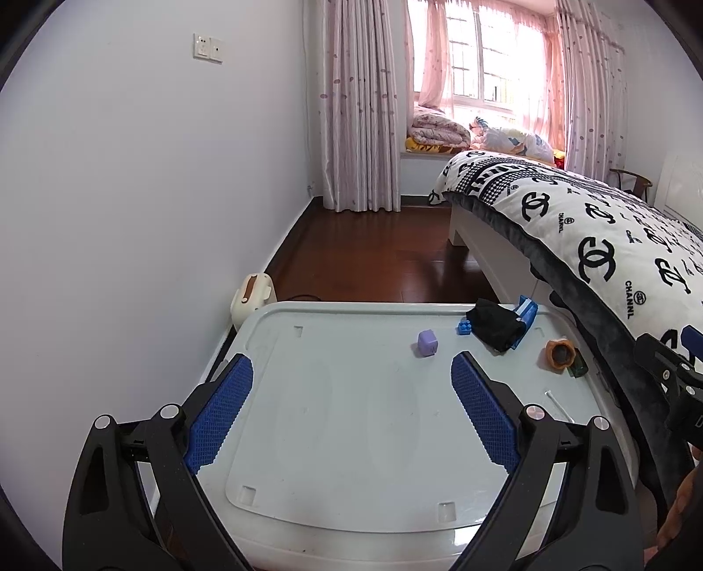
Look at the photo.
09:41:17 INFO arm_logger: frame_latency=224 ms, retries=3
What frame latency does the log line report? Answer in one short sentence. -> The log line reports a frame latency of 224 ms.
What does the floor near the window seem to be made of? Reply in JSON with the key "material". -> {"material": "wood"}
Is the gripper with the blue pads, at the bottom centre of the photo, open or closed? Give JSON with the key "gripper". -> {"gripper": "open"}
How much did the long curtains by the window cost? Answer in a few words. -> Can't tell from the photo.
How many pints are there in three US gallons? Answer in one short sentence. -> There are 24 US pints in three US gallons.
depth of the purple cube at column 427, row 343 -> 15.2 inches
